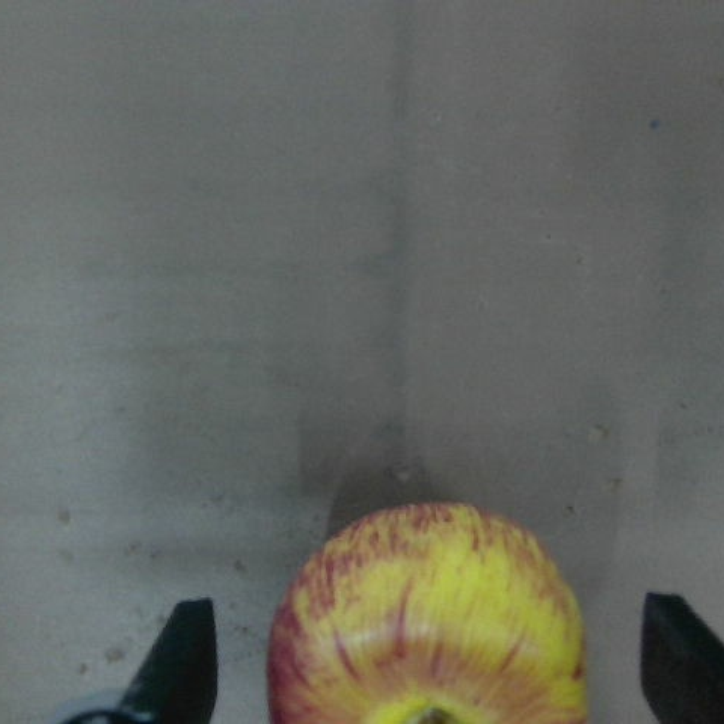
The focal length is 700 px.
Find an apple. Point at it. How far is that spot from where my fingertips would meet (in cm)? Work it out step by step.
Where the fingertips would meet: at (425, 619), depth ≈ 16.0 cm
Apple: at (435, 614), depth ≈ 11.6 cm
Forward = object depth - fingertip depth = 11.6 - 16.0 = -4.4 cm
Right of the fingertips ≈ -0.1 cm
Down from the fingertips ≈ -1.7 cm
Total distance = sqrt(forward^2 + right^2 + down^2) = sqrt((-4.4)^2 + (-0.1)^2 + (-1.7)^2) = 4.7 cm
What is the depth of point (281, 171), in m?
0.163
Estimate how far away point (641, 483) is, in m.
0.169
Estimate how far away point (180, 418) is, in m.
0.169
